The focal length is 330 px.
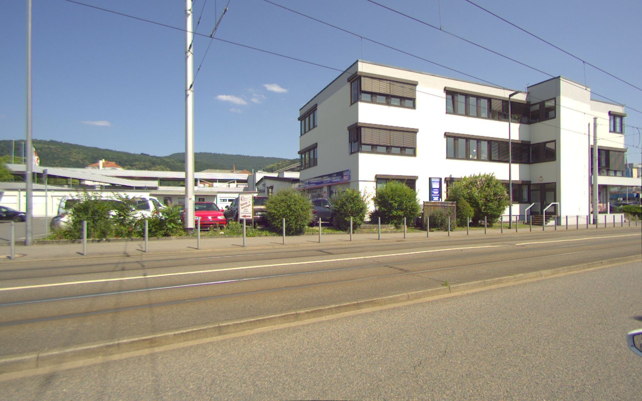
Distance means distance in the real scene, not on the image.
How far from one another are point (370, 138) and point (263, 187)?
28.8 m

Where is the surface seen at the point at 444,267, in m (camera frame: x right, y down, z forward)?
(2.71, 1.38, 7.34)

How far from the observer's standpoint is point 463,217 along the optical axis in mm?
21909

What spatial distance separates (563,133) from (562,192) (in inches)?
190

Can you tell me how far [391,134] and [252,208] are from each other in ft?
42.3

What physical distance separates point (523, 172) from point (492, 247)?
23083 mm

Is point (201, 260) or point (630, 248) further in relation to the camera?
point (630, 248)

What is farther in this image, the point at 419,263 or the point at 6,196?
the point at 6,196

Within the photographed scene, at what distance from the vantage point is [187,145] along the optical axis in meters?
13.1

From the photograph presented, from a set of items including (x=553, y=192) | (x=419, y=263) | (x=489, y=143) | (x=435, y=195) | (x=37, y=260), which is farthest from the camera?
(x=489, y=143)

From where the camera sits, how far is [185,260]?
319 inches

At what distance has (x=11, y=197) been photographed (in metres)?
38.3

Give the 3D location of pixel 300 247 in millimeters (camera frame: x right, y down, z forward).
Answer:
(-743, 1388, 10618)

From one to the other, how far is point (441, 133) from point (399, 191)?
9212mm

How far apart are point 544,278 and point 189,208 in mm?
11872

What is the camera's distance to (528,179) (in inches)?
1167

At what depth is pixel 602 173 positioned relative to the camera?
30789mm

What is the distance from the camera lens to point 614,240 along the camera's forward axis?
43.0ft

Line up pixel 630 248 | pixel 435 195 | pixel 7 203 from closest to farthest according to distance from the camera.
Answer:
pixel 630 248
pixel 435 195
pixel 7 203

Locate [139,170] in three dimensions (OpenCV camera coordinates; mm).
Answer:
(-38003, -6382, 68032)

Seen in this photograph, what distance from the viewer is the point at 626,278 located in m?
6.82

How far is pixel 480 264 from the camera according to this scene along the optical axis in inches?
303

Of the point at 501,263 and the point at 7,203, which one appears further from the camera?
the point at 7,203
